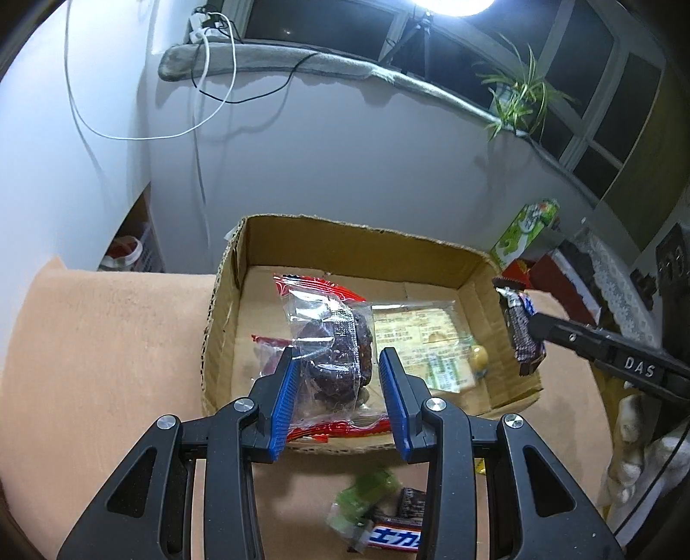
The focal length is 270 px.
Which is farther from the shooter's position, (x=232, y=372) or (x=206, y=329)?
(x=232, y=372)

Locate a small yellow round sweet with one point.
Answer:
(479, 358)

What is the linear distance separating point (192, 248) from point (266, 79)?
1.657 feet

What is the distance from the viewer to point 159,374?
162 mm

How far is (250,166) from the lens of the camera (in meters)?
0.532

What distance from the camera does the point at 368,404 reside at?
114 mm

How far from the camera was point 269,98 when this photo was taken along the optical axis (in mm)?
418

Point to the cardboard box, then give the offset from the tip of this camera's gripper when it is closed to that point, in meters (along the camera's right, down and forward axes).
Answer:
[345, 241], offset (0.006, -0.074, 0.105)

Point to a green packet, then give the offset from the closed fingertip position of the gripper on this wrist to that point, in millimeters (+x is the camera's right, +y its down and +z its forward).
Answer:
(367, 496), offset (20, 114, 13)

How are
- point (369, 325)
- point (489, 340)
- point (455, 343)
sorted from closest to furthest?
point (369, 325) → point (455, 343) → point (489, 340)

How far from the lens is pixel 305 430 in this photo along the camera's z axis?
11.4 cm

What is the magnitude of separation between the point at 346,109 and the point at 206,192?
37.8 cm

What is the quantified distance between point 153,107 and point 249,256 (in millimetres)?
482

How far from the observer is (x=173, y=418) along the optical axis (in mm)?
62

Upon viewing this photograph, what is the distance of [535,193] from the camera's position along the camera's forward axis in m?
0.672

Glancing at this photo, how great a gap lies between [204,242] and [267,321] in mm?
585

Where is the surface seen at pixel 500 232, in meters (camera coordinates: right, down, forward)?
(0.573, -0.191, 0.811)

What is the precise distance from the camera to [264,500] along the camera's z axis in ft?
0.426

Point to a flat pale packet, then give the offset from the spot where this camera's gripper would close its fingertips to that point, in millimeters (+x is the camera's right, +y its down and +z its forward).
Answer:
(421,340), offset (62, 8, 62)

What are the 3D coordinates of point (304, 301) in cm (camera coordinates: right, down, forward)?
(-1.5, 0.7, 11.3)

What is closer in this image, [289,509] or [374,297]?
[289,509]
